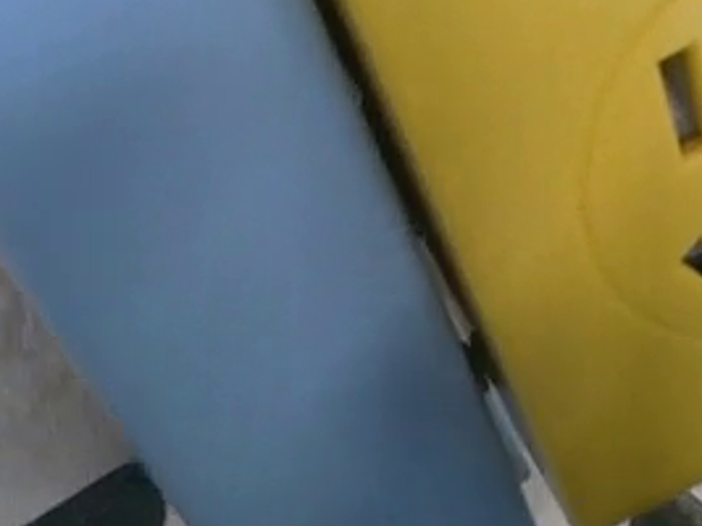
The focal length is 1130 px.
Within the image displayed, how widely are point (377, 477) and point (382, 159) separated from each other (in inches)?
1.13

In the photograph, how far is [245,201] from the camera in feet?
0.265

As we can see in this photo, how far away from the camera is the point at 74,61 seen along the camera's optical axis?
7.4 cm

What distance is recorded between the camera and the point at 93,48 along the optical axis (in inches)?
2.92

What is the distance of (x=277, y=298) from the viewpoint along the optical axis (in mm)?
85

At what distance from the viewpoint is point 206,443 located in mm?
91

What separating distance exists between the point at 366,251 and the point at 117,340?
0.064 ft

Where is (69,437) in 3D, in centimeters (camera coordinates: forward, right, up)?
(14.6, -3.5, -2.2)

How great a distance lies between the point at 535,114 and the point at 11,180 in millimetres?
35

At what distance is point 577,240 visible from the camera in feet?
0.248

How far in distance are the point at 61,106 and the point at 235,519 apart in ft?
0.125

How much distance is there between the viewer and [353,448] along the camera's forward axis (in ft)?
0.305

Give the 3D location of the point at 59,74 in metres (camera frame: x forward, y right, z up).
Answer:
(0.075, -0.018, 0.012)

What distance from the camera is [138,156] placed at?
0.078 metres

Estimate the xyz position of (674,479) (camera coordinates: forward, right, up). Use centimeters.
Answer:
(8.8, 2.6, -1.7)

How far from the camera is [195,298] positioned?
0.084 meters

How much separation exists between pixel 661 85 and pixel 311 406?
0.037 m
